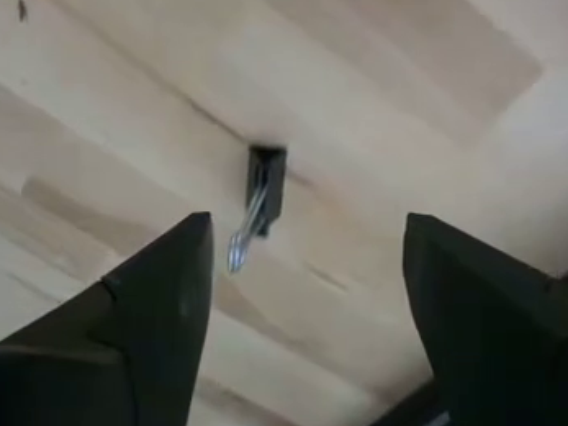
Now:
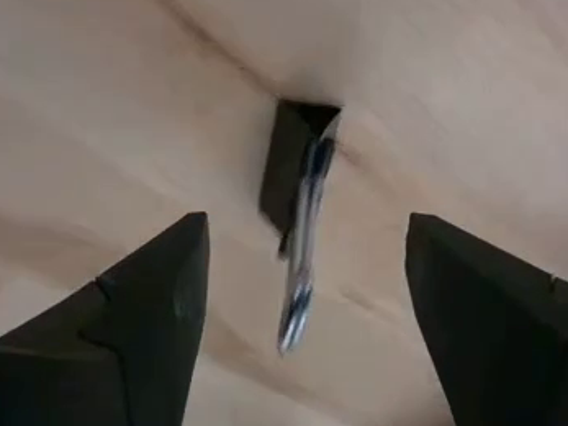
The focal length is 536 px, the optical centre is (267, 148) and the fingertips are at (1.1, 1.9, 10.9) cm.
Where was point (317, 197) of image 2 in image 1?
[272, 201]
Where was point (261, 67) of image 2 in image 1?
[238, 129]
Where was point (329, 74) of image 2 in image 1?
[278, 132]
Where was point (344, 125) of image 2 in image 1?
[291, 161]
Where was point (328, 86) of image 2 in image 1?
[277, 139]
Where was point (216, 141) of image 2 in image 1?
[217, 171]
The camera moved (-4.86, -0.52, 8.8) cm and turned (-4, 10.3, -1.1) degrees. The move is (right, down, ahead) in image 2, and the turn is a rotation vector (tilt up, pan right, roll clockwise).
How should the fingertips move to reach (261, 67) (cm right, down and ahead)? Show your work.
Match in image 1: (238, 129)
Lens distortion: small
Corrected for the turn = (238, 129) rotated by (4, -10.3, 1.1) degrees = (140, 89)
Parallax in x = 140 − 261 = -121 px
Pixels from centre = 140 − 267 = -127 px
Depth = (focal length × move right − pixels from centre × move ahead) ÷ parallax = (536 × (-4.86) − (-127) × 8.8) ÷ (-121) = (-2604.96 − (-1117.6)) ÷ (-121) = -1487.36 ÷ (-121) = 12.3 cm
Right of the camera = (x − centre x) × depth ÷ focal length = (261 − 267) × 12.3 ÷ 536 = -0.1 cm
Down from the camera = (y − centre y) × depth ÷ focal length = (67 − 148) × 12.3 ÷ 536 = -1.9 cm
From the fingertips = (right, down, depth) − fingertips = (-0.1, -1.9, 12.3) − (1.1, 1.9, 10.9) = (-1.2, -3.8, 1.4) cm
Between the fingers? no
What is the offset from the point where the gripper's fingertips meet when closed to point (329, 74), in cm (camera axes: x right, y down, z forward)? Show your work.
Match in image 1: (278, 132)
Lens distortion: small
Corrected for the turn = (278, 132) rotated by (4, -10.3, 1.1) degrees = (181, 93)
Parallax in x = 181 − 329 = -148 px
Pixels from centre = 181 − 267 = -86 px
Depth = (focal length × move right − pixels from centre × move ahead) ÷ parallax = (536 × (-4.86) − (-86) × 8.8) ÷ (-148) = (-2604.96 − (-756.8)) ÷ (-148) = -1848.16 ÷ (-148) = 12.5 cm
Right of the camera = (x − centre x) × depth ÷ focal length = (329 − 267) × 12.5 ÷ 536 = 1.4 cm
Down from the camera = (y − centre y) × depth ÷ focal length = (74 − 148) × 12.5 ÷ 536 = -1.7 cm
From the fingertips = (right, down, depth) − fingertips = (1.4, -1.7, 12.5) − (1.1, 1.9, 10.9) = (0.3, -3.6, 1.6) cm
Between the fingers? no
